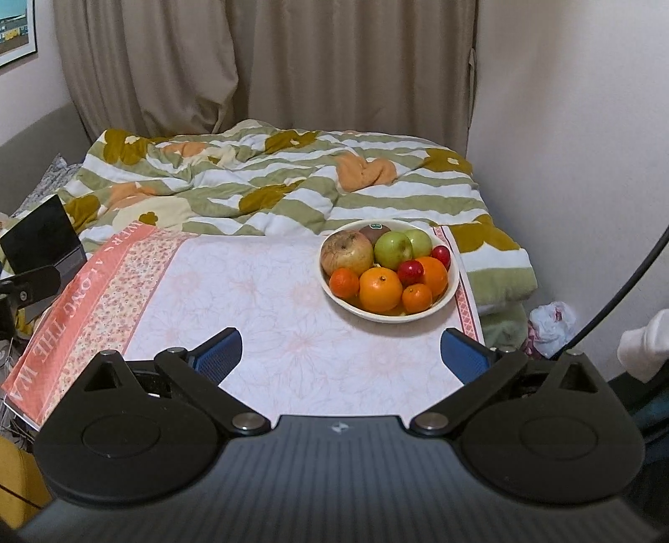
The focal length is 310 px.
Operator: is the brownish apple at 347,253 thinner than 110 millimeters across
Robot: Yes
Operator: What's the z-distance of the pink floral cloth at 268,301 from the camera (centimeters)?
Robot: The camera is 41.7 centimeters from the pink floral cloth at 268,301.
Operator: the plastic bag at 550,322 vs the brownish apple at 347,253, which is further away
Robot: I'd go with the plastic bag.
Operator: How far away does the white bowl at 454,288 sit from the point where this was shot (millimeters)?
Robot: Somewhere near 388 millimeters.
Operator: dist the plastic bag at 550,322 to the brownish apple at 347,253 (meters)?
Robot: Roughly 0.646 meters in a straight line.
